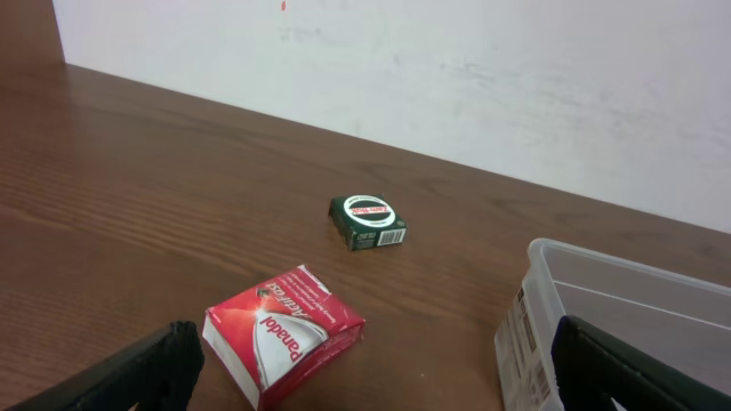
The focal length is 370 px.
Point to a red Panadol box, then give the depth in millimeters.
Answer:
(283, 335), 236 millimeters

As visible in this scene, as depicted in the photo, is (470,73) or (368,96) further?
(368,96)

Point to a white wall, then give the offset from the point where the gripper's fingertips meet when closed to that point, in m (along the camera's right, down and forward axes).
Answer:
(458, 79), offset (0.135, -0.223, 0.454)

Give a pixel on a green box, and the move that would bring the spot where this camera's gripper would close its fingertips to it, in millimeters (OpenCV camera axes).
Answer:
(368, 223), offset (1, -17, 280)

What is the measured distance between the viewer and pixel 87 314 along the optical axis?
25.7 centimetres

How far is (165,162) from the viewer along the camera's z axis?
0.436 meters

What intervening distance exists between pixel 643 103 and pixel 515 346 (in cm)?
47.4

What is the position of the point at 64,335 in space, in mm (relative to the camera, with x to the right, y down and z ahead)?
(-200, 85, 242)

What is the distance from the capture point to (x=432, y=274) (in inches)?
14.73

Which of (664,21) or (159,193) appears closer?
(159,193)

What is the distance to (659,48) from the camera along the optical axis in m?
0.497

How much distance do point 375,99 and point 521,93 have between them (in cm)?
21.9

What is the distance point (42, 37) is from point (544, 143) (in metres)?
0.804

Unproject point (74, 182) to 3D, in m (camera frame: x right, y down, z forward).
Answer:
(-0.297, -0.025, 0.371)

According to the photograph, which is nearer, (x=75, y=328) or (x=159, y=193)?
(x=75, y=328)

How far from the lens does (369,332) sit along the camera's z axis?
298mm

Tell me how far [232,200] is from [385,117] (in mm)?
293

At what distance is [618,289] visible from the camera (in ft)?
0.959

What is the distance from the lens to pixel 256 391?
0.704 ft

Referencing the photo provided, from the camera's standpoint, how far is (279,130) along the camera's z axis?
575mm
